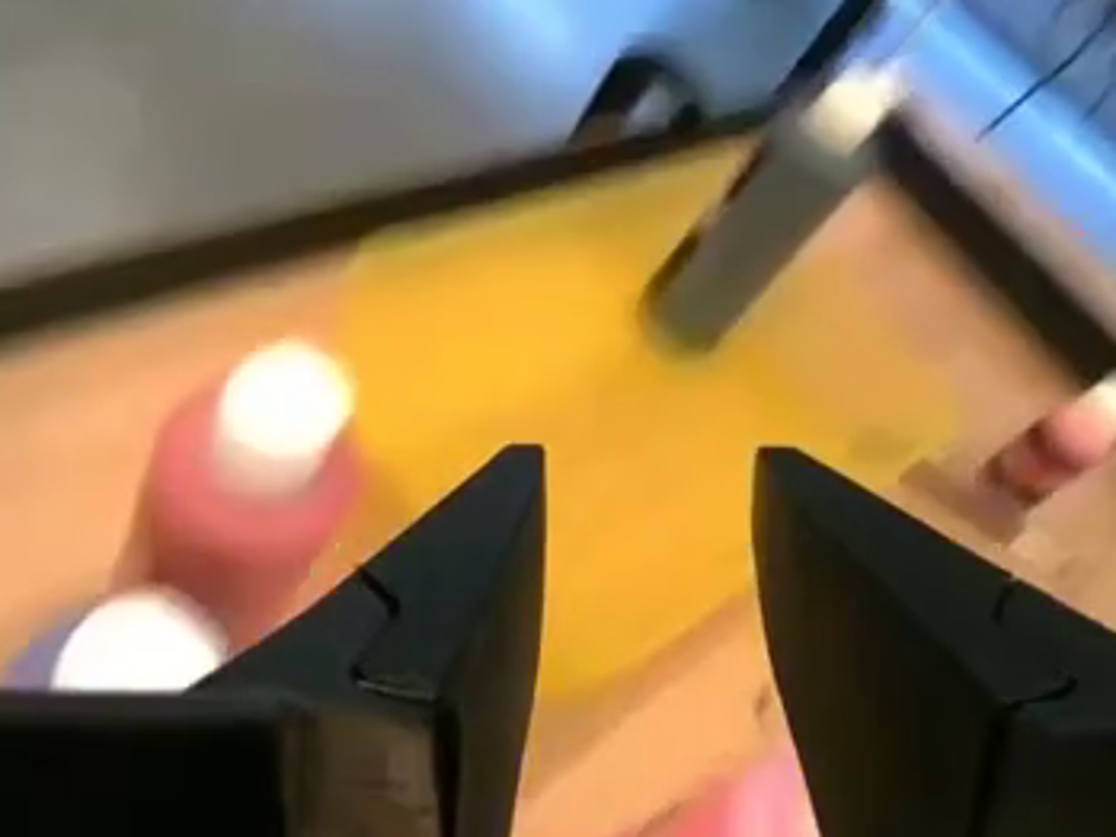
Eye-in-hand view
Q: Looking through the camera, how would the white cap located at <289, 394> have to move, left/right, up/down and forward/back, to end up at the red-pink bottle located at <254, 480>? [m] Use signs: + is right and down and forward.
A: [-0.009, 0.020, 0.002]
Q: if the fingers only open to 0.015 meters, is the white cap located at <289, 394> too wide for them? Answer yes or no.
A: Yes.
